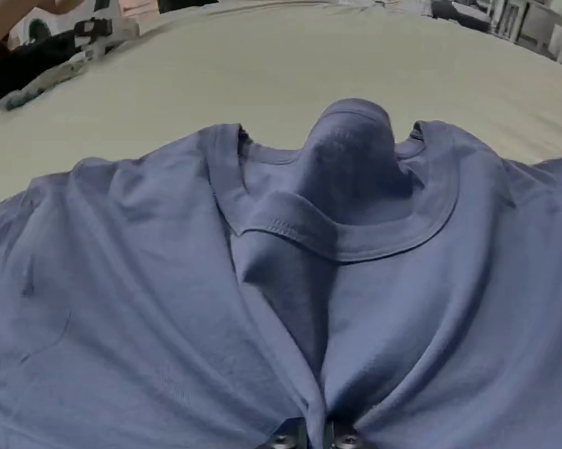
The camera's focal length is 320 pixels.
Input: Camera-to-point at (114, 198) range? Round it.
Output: 7 inches
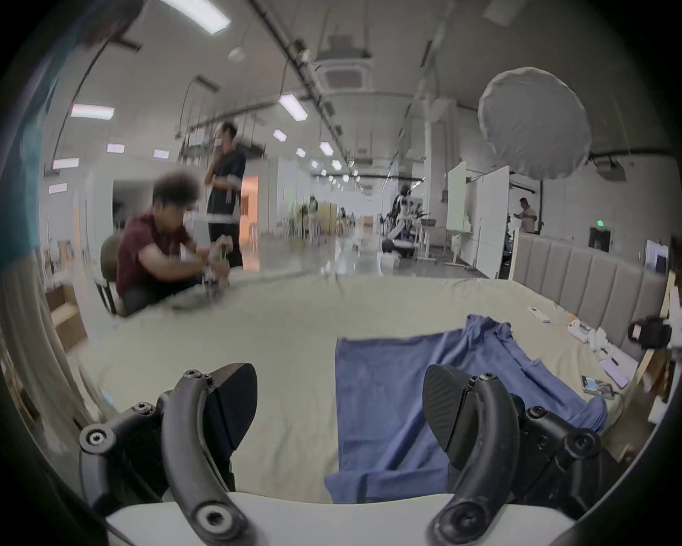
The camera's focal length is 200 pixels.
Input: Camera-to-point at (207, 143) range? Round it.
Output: 209 inches
